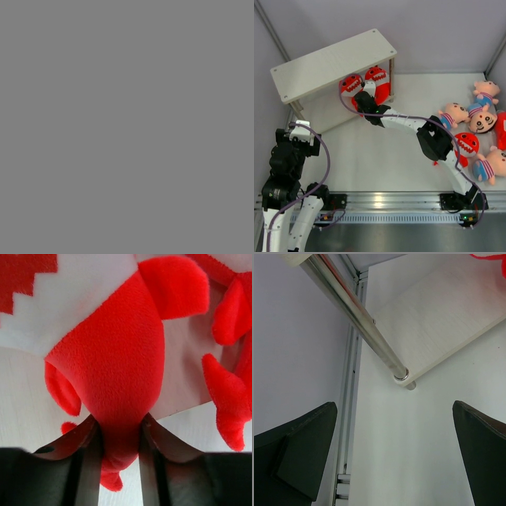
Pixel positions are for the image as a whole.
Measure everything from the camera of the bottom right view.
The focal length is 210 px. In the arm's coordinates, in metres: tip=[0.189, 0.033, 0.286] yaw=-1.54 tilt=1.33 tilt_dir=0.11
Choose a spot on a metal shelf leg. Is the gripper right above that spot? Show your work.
Metal shelf leg: at (359, 319)
Going straight down, the gripper lands at: (445, 450)
Gap right in the picture ≈ -0.054 m
Gap up in the picture ≈ 0.123 m
Picture right, in the arm's axes = (cos(yaw), sin(yaw)) = (cos(-1.54), sin(-1.54)) = (0.031, -1.000)
Picture up, in the arm's axes = (-sin(yaw), cos(yaw)) = (1.000, 0.031)
Move = gap right × picture right + gap up × picture up = -0.054 × (0.031, -1.000) + 0.123 × (1.000, 0.031) = (0.121, 0.058) m
Target = tip + move = (0.189, 0.033) + (0.121, 0.058) = (0.310, 0.091) m
Distance to move = √(0.121² + 0.058²) = 0.134 m
Lined up (within 0.02 m)? 0.134 ≥ 0.02, so no
